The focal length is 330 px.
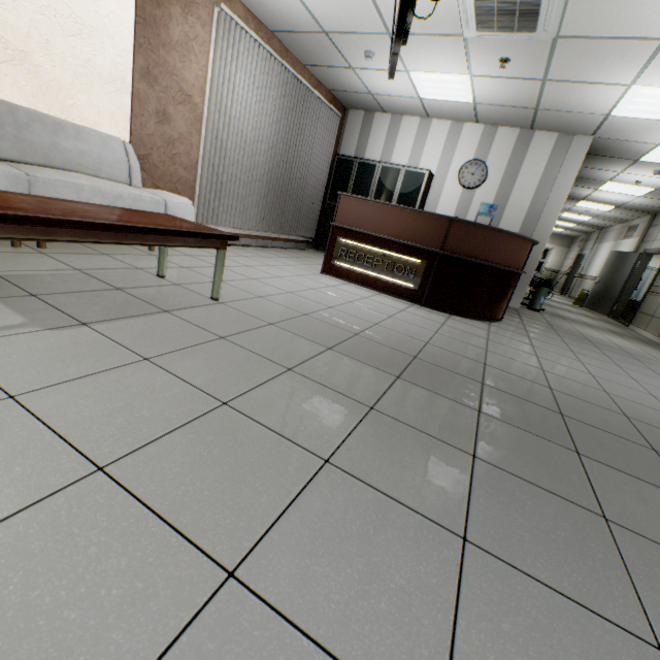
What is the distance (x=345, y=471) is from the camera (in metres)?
1.19

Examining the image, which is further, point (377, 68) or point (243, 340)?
point (377, 68)

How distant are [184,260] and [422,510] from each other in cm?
358

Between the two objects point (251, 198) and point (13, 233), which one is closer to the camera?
point (13, 233)

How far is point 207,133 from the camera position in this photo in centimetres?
471

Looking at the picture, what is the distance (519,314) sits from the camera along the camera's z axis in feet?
20.5

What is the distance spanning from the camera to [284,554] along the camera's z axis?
0.85 metres

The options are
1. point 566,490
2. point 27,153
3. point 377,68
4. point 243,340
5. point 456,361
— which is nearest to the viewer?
point 566,490

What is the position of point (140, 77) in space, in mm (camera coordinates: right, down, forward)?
(-2178, -2903, 3799)

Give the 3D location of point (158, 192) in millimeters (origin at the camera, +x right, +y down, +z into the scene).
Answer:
(-2027, -1626, 3896)

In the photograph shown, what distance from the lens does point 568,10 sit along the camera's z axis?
129 inches

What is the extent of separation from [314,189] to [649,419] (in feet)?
22.8

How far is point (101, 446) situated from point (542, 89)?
666 centimetres

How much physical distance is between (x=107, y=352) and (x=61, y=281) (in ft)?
3.77

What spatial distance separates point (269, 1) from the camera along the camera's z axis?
14.4 ft

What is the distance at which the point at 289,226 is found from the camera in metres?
7.21

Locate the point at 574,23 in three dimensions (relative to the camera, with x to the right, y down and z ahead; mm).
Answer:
(2544, -3187, 3428)

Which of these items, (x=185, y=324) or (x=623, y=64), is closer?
(x=185, y=324)

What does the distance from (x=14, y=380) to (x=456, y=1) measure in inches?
199

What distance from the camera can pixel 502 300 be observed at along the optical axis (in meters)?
4.64

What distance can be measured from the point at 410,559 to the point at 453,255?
3.85 meters

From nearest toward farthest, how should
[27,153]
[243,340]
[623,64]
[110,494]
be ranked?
[110,494], [243,340], [27,153], [623,64]

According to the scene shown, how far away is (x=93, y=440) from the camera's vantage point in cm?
105
